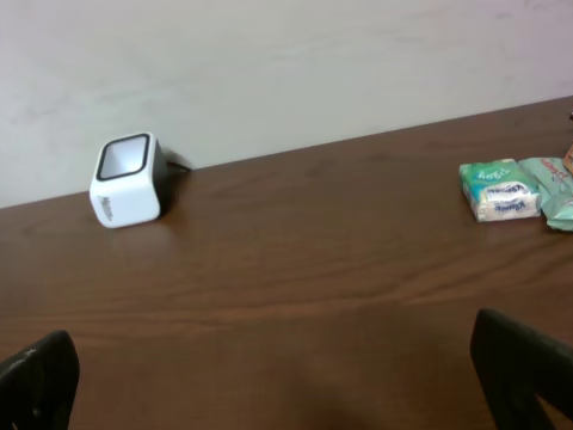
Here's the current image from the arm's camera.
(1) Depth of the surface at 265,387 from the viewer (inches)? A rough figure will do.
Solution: 11 in.
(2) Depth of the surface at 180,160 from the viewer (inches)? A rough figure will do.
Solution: 23 in.
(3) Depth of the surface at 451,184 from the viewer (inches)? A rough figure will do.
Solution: 18 in.
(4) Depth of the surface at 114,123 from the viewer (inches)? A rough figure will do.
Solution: 22 in.
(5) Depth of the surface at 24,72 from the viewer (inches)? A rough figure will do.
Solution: 20 in.
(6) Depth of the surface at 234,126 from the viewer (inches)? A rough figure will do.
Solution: 22 in.
